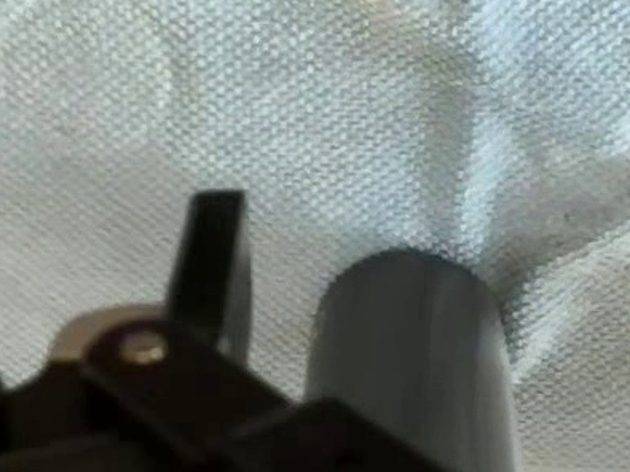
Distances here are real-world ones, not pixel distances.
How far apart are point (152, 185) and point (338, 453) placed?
16.25 inches

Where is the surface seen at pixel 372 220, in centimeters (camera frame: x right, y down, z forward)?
(2.5, -0.7, 50.1)

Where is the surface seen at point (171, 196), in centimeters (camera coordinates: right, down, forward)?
(-6.1, -1.7, 50.2)

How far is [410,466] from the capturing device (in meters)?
0.093

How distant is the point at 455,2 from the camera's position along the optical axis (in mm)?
448

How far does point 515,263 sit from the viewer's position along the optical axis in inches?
19.89

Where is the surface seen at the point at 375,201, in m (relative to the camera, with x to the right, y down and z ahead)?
(0.026, -0.015, 0.496)

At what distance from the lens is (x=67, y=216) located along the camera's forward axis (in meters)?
0.509

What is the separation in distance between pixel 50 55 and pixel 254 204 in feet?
0.344

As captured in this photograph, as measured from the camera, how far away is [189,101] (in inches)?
18.89

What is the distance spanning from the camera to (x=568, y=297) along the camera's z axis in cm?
51.1

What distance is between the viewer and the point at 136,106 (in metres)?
0.483

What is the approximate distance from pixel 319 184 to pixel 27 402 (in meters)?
0.380

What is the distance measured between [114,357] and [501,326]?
1.336ft

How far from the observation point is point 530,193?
49.0cm

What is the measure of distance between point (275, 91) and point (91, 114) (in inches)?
3.04

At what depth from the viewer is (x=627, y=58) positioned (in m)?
0.461
